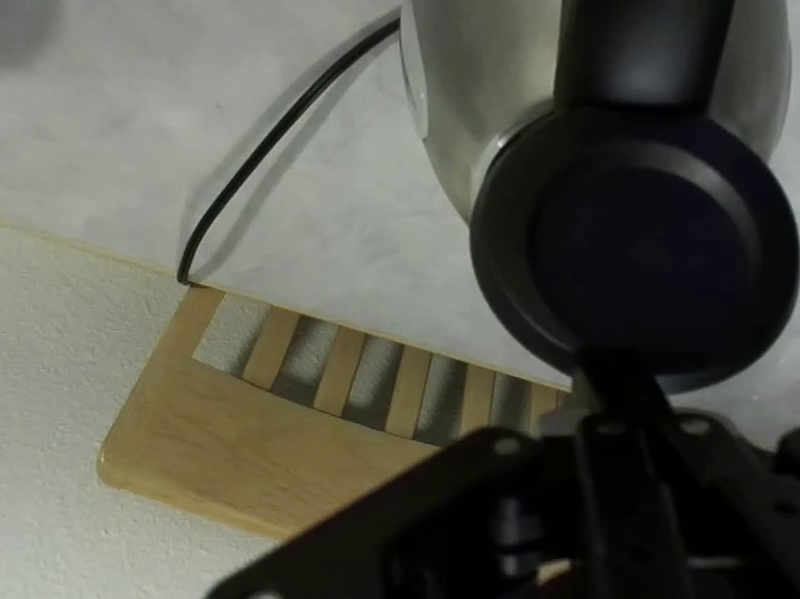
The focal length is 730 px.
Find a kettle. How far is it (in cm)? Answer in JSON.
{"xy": [598, 59], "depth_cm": 19.0}
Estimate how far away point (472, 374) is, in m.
0.663
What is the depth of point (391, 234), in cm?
52.7
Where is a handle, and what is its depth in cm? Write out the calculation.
Location: (647, 2)
Edges: (562, 25), (726, 32)
Span in the image = √((726 − 562)² + (32 − 25)²) = 164 px
True span ≈ 4.1 cm
Depth = focal length × true span ÷ span in the image = 730 × 4.1 ÷ 164 = 18.2 cm
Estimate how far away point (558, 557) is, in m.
0.127
